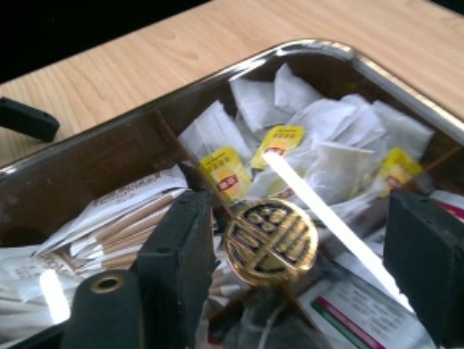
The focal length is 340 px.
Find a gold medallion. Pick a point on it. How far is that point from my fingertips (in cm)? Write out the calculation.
Where the fingertips would meet: pixel (297, 216), depth ~ 11.2 cm
Gold medallion: pixel (271, 233), depth ~ 12.4 cm
Ahead = object depth - fingertip depth = 12.4 - 11.2 = 1.2 cm
Right of the fingertips ~ -0.8 cm
Down from the fingertips ~ 0.7 cm
Distance = sqrt(ahead**2 + right**2 + down**2) = sqrt(1.2**2 + (-0.8)**2 + 0.7**2) = 1.6 cm
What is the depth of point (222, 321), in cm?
13.7
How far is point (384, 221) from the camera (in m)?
0.186
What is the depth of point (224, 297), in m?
0.142
